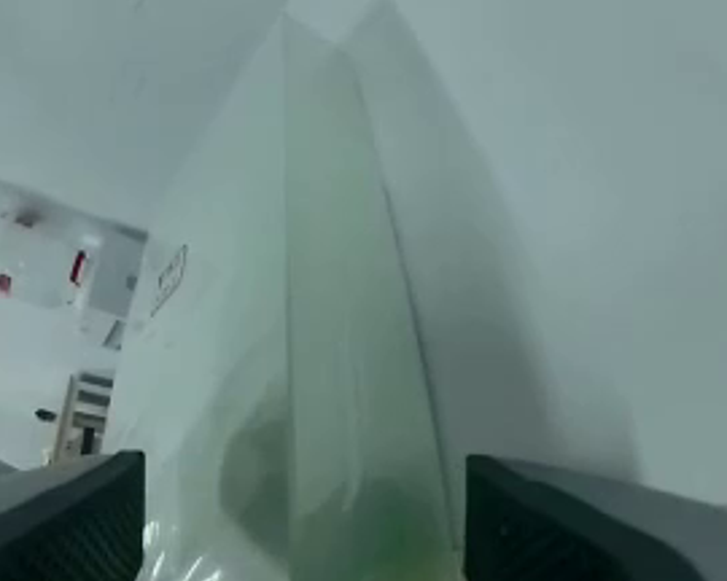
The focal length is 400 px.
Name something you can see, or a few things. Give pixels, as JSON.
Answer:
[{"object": "board", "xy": [343, 372]}]

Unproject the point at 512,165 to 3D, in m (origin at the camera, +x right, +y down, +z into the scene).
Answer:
(0.063, -0.051, 0.163)

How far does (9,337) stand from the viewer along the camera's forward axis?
164.6cm

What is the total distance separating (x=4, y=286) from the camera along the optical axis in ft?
2.947

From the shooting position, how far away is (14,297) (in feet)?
3.110

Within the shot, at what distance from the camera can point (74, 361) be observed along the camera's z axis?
2004 millimetres

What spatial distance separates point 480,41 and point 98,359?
2434mm

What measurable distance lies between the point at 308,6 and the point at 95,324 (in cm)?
105.5

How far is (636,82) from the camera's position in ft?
0.409

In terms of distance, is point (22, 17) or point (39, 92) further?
point (39, 92)

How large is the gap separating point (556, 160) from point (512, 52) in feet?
0.226

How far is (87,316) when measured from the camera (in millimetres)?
1003

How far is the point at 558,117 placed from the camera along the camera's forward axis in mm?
151

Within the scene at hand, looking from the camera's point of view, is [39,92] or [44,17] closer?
[44,17]

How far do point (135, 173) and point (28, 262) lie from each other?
1.388 feet

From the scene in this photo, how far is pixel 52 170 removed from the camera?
0.870 meters

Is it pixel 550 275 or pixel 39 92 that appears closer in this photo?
pixel 550 275

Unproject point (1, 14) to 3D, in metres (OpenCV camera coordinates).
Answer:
(-0.694, -0.542, 0.501)
